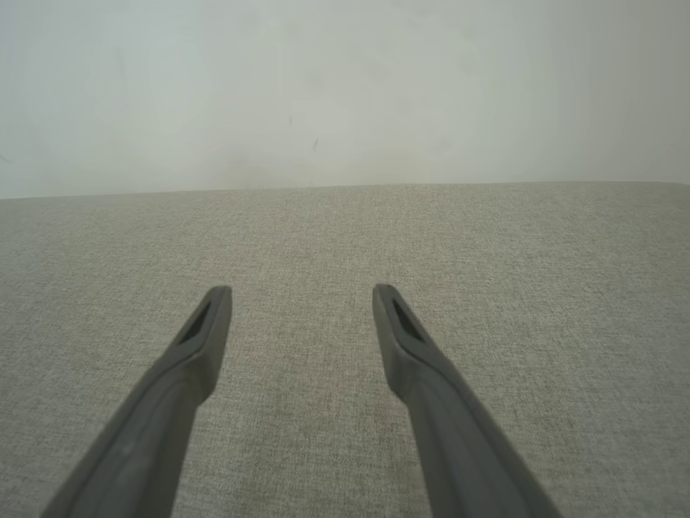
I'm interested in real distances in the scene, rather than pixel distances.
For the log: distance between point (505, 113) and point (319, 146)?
~240 mm
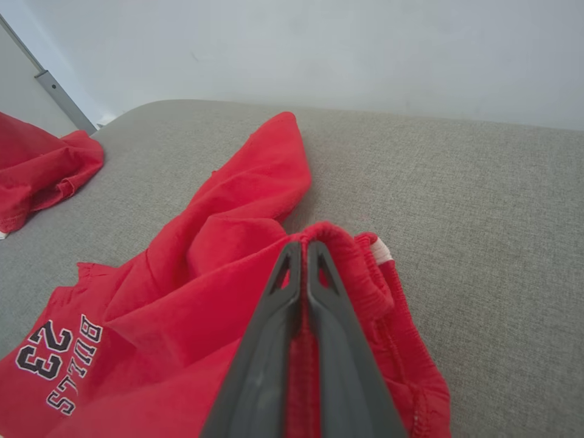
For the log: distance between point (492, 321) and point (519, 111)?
~346 mm
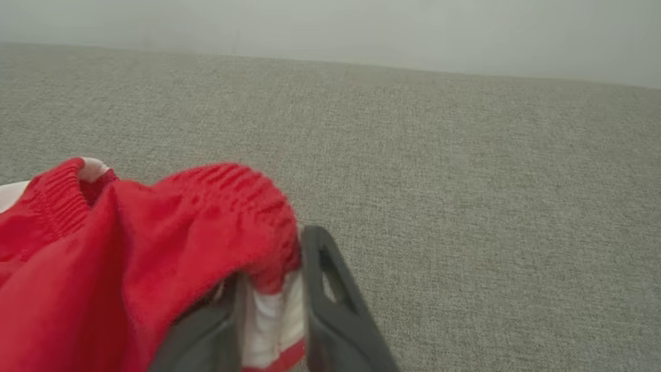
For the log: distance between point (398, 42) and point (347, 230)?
~319 mm
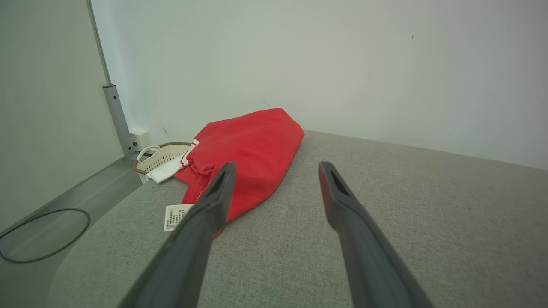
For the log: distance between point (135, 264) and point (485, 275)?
~342 mm
